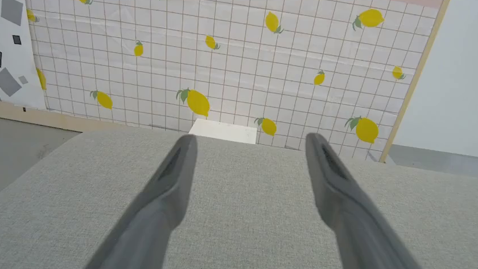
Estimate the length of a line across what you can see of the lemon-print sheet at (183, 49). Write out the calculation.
Real size ≈ 126.3 cm
Opposite edges: (30, 28), (409, 82)
Size in pixels = sqrt((409 - 30)^2 + (82 - 28)^2) = 383 px
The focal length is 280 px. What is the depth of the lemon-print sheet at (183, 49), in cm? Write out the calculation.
Depth = focal length * real size / size in pixels = 280 * 126.3 / 383 = 92.3 cm
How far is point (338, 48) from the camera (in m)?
0.852
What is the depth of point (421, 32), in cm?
81.1
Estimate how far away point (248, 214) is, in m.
0.310
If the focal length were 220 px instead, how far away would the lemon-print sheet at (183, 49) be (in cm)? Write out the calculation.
Depth = focal length * real size / size in pixels = 220 * 126.3 / 383 = 72.5 cm
